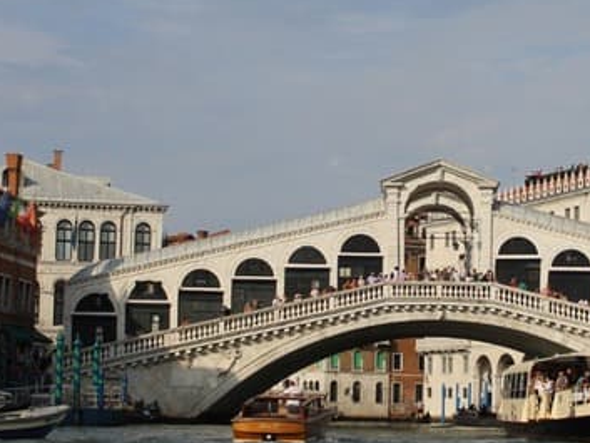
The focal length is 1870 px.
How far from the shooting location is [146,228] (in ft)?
194

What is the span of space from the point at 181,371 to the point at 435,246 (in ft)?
81.3

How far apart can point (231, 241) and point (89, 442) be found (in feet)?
71.2

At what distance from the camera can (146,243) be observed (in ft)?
194

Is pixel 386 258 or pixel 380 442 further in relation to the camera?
pixel 386 258

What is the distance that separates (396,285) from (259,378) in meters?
4.74

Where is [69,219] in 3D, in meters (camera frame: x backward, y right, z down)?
(-59.82, -7.10, -0.05)

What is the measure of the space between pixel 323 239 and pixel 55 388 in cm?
1027

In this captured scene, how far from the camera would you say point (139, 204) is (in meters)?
59.5

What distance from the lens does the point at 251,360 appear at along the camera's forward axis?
46.2 metres

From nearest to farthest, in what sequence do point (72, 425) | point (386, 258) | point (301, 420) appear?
point (301, 420) < point (72, 425) < point (386, 258)

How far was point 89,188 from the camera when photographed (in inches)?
2384

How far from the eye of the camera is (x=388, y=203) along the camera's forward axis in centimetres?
5183

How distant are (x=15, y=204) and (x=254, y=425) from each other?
21.0m

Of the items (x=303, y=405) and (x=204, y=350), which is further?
(x=204, y=350)

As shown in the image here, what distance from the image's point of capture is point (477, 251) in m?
51.6

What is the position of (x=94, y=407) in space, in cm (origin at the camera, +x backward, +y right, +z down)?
(-4471, -473, 439)

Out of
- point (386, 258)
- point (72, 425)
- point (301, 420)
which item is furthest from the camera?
point (386, 258)

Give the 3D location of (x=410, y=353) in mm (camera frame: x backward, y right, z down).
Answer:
(-72921, 4491, 5149)

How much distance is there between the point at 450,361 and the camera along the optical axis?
71067mm

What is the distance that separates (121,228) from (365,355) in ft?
52.5

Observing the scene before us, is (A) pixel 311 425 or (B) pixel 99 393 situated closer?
(A) pixel 311 425

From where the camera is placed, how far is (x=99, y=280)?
170 ft
